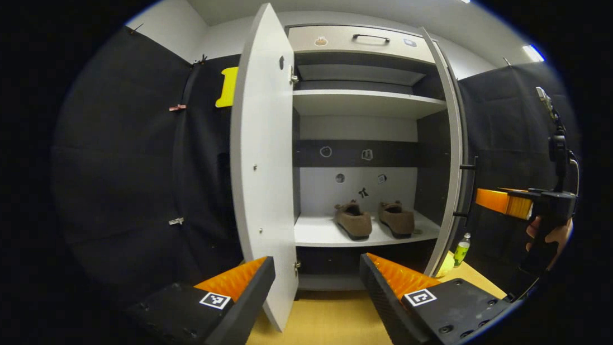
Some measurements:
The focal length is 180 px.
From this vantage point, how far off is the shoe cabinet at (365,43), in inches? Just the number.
15.1
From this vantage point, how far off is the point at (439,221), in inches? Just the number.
17.8
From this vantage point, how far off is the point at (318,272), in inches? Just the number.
21.0
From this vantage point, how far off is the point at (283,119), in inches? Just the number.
14.0
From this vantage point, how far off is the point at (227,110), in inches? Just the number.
36.6
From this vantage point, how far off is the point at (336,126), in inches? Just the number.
27.0
